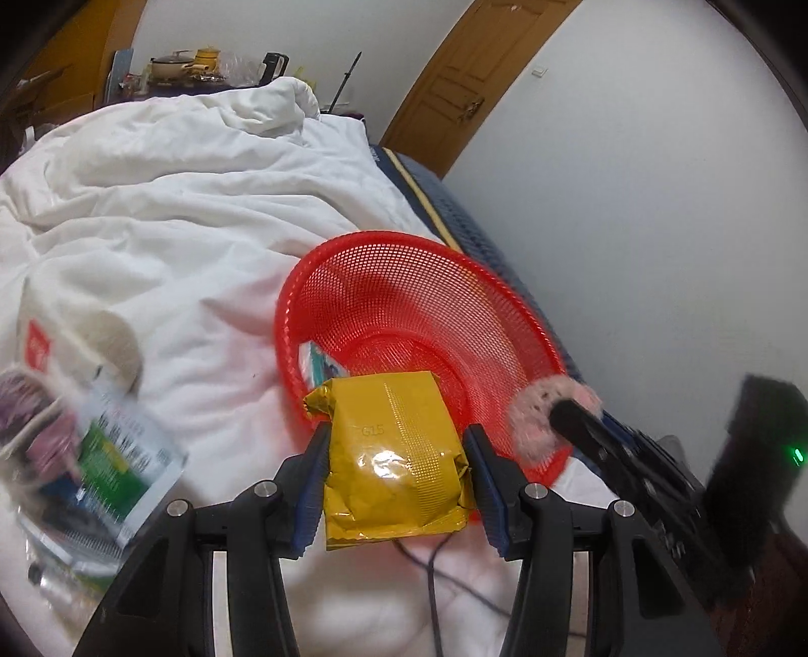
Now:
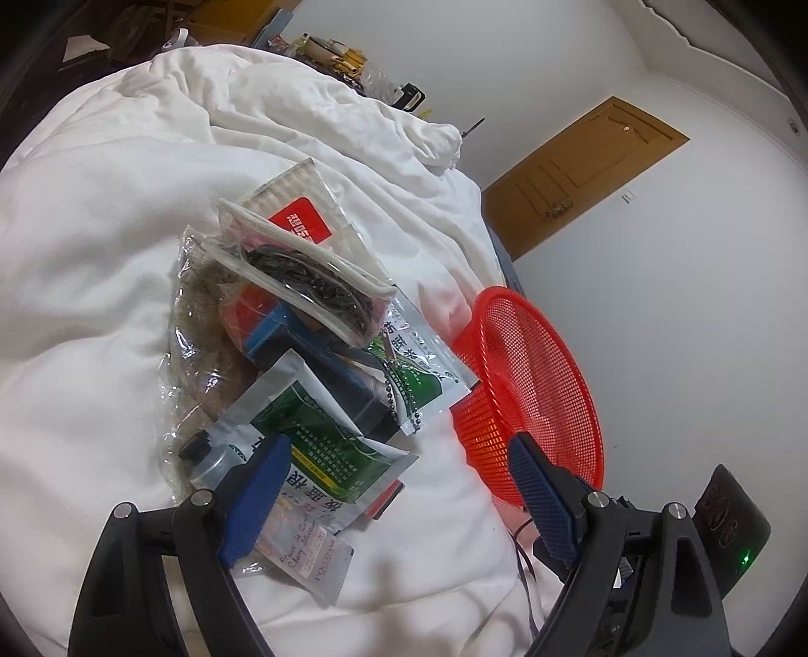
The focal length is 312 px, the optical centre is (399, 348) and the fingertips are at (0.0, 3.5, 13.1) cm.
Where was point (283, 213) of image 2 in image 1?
[28, 341]
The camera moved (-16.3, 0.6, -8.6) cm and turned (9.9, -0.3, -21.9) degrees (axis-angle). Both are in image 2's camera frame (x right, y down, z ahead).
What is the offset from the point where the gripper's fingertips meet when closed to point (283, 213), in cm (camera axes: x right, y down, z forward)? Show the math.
Same point in image 1: (28, 341)
Lens distortion: too large to triangulate
Depth ~ 18.6 cm
Right of the camera ~ -7.9 cm
Down from the camera ~ -9.1 cm
Offset = (right, down, depth) - fingertips = (-7.9, -9.1, 18.6) - (0.0, 3.5, 13.1) = (-7.9, -12.6, 5.5) cm
If I closed now, would that point be between the fingertips? no
